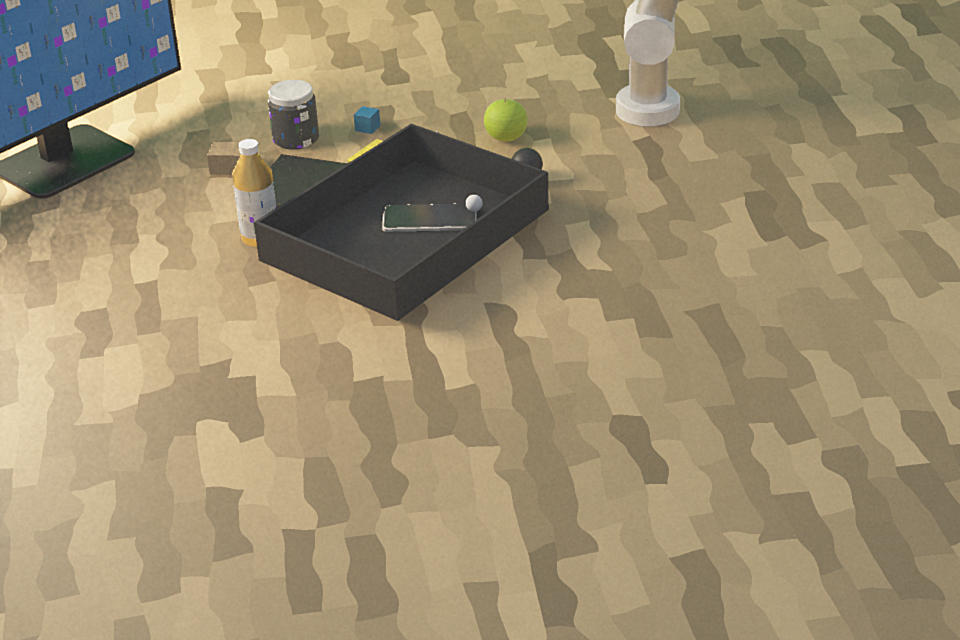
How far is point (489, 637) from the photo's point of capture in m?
2.09

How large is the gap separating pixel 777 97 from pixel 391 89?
0.74 m

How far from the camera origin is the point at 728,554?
7.190 ft

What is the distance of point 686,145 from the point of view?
120.42 inches

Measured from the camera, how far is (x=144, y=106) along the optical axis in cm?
325.8

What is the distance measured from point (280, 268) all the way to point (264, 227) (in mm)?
74

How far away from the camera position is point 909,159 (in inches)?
117.69

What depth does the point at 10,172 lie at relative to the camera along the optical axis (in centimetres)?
304.9

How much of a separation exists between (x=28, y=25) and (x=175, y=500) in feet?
3.37

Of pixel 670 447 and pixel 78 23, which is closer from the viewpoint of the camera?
pixel 670 447

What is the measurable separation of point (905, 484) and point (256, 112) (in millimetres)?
1498

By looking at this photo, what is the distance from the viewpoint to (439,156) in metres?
3.00

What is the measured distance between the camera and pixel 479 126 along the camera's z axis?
3.15m

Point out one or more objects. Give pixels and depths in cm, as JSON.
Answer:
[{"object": "jar", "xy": [293, 114], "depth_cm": 305.1}, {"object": "phone", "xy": [427, 217], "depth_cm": 287.0}]

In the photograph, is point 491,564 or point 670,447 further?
point 670,447

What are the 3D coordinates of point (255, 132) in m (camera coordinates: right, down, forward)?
(-0.417, -0.349, 3.158)

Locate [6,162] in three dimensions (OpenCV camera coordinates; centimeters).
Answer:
(-85.9, -28.6, 308.0)
